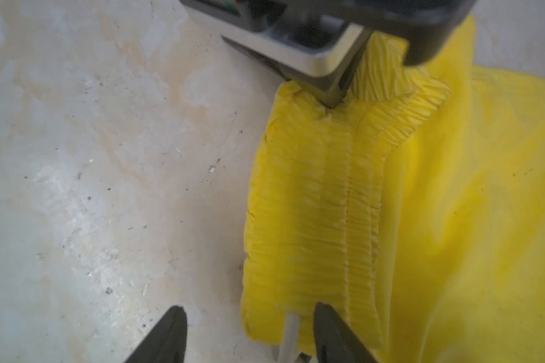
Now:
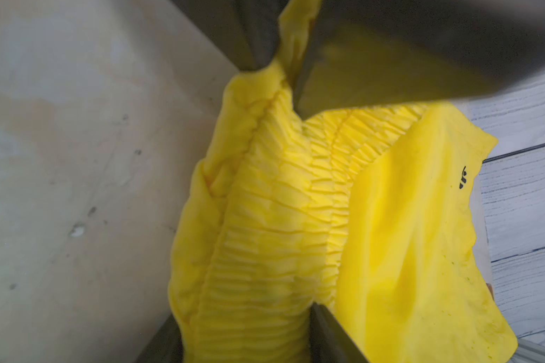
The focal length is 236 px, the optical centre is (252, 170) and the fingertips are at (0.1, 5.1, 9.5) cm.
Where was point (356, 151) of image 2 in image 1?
[381, 132]
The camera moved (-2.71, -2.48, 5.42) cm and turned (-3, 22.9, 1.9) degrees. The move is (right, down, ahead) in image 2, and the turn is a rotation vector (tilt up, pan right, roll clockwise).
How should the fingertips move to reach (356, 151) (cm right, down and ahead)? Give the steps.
Same point in image 1: (381, 132)
Lens distortion: small
With the camera's turn undone = (381, 132) rotated by (3, -22.9, -1.9) degrees = (275, 122)
Shift in x = 275 - 356 = -81 px
Pixels from centre = 275 - 252 = 23 px
Depth = (focal length * move right - pixels from centre * move ahead) / shift = (236 * (-2.71) - 23 * 5.42) / (-81) = (-639.56 - 124.66) / (-81) = -764.22 / (-81) = 9.4 cm
Right of the camera = (x - centre x) * depth / focal length = (356 - 252) * 9.4 / 236 = 4.1 cm
Down from the camera = (y - centre y) * depth / focal length = (151 - 170) * 9.4 / 236 = -0.8 cm
From the fingertips = (right, down, depth) - fingertips = (4.1, -0.8, 9.4) - (0.1, 5.1, 9.5) = (4.0, -5.9, -0.1) cm
Would the fingertips close on that exact spot? no
